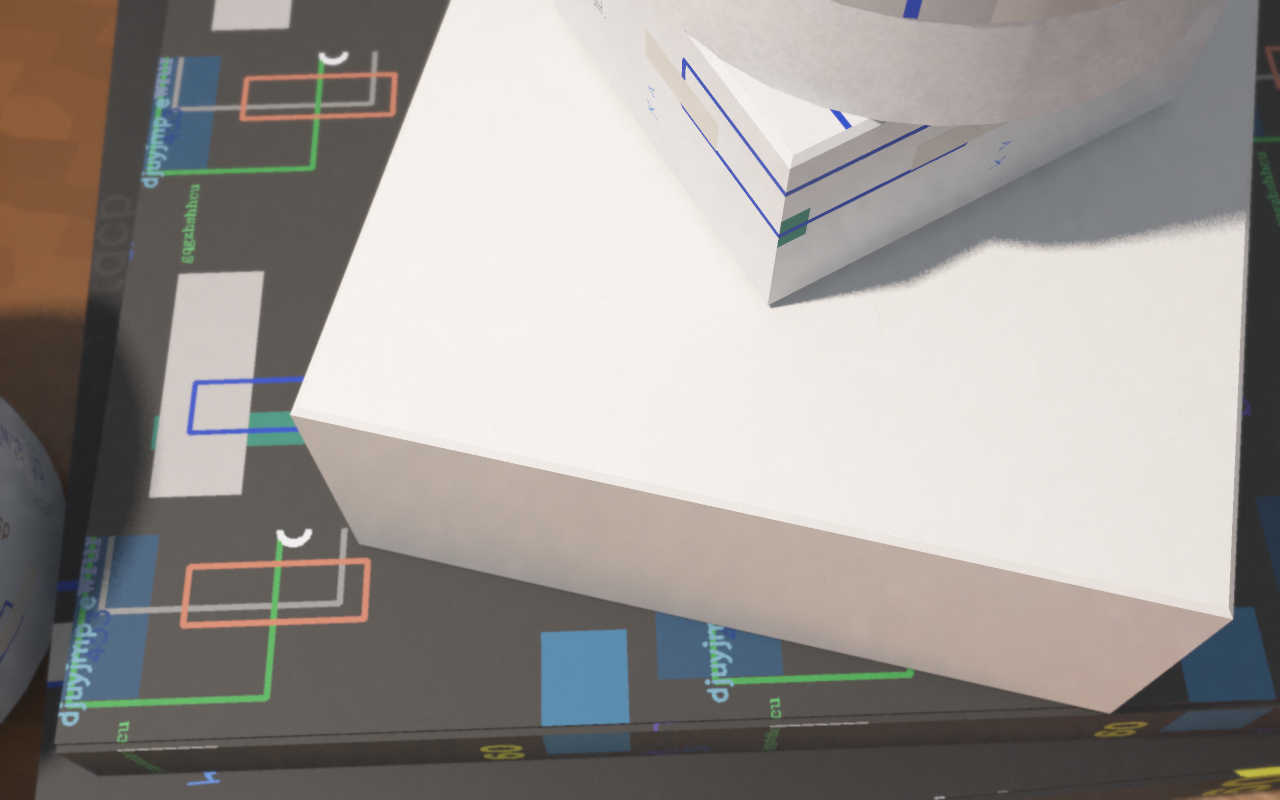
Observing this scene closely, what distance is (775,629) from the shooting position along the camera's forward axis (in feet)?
0.601

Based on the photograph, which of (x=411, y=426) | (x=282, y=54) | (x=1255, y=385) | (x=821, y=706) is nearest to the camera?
(x=411, y=426)

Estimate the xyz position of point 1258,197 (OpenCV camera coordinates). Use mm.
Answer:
(100, -33, 220)

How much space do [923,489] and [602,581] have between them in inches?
2.00

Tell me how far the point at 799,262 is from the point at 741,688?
0.063 metres

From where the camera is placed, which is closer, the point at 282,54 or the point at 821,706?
the point at 821,706

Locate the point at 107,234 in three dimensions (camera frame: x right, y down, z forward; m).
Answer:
(-0.093, -0.029, 0.237)

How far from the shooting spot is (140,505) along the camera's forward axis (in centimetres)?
19.6

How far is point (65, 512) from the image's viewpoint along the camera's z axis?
214 mm

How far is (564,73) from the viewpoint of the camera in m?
0.176

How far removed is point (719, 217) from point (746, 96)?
0.024 m

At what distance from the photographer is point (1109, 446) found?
15.2 centimetres

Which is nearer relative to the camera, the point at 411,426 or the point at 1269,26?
the point at 411,426

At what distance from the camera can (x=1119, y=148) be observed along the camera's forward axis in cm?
17.1

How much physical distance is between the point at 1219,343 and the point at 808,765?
0.083 meters

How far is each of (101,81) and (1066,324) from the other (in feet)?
0.667

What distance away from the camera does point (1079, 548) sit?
14.7cm

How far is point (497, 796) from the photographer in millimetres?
194

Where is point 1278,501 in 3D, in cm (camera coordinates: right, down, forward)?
(9.3, 1.5, 19.6)

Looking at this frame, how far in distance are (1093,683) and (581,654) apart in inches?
2.65

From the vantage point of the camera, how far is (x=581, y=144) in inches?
6.73

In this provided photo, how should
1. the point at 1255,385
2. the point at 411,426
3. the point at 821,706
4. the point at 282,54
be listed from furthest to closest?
the point at 282,54, the point at 1255,385, the point at 821,706, the point at 411,426
